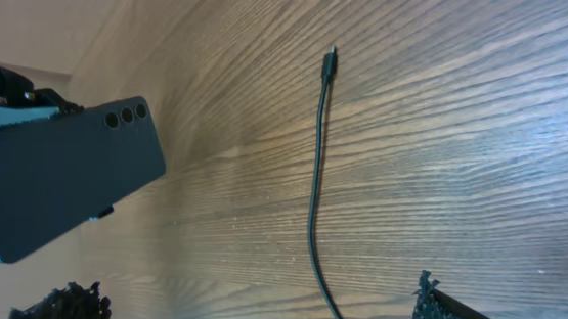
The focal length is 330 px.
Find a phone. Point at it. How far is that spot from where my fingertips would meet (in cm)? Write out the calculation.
Where the fingertips would meet: at (257, 304), depth: about 9.5 cm
Phone: at (37, 175), depth: about 21.0 cm
Forward = object depth - fingertip depth = 21.0 - 9.5 = 11.5 cm
Right of the fingertips: about -14.0 cm
Down from the fingertips: about -3.9 cm
Straight-line distance = sqrt(forward^2 + right^2 + down^2) = sqrt(11.5^2 + (-14.0)^2 + (-3.9)^2) = 18.5 cm
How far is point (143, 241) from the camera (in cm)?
60.6
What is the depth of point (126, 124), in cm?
27.5
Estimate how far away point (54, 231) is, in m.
0.218
